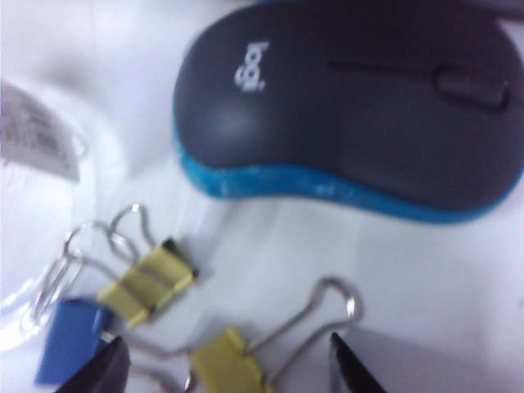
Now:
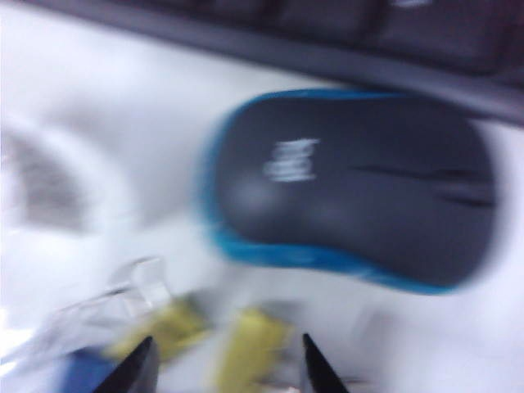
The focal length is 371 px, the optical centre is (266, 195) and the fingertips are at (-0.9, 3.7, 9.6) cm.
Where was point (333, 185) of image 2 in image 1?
[298, 90]
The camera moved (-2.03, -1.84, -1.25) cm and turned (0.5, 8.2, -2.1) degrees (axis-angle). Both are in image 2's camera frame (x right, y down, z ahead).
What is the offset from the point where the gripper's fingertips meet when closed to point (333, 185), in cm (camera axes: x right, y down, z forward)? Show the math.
In image 1: (298, 90)
Lens distortion: small
With the camera's turn undone = (298, 90) rotated by (-0.5, -8.2, 2.1) degrees = (249, 94)
Parallax in y = 94 - 185 = -91 px
Pixels from centre = 94 - 195 = -101 px
Depth = (focal length * move down - pixels from centre * move ahead) / parallax = (371 * (-1.84) - (-101) * (-1.25)) / (-91) = (-682.64 - 126.25) / (-91) = -808.89 / (-91) = 8.9 cm
Right of the camera = (x - centre x) * depth / focal length = (333 - 266) * 8.9 / 371 = 1.6 cm
Down from the camera = (y - centre y) * depth / focal length = (185 - 195) * 8.9 / 371 = -0.2 cm
Offset = (right, down, depth) - fingertips = (1.6, -0.2, 8.9) - (-0.9, 3.7, 9.6) = (2.5, -3.9, -0.7) cm
Is that point where the fingertips would close? no
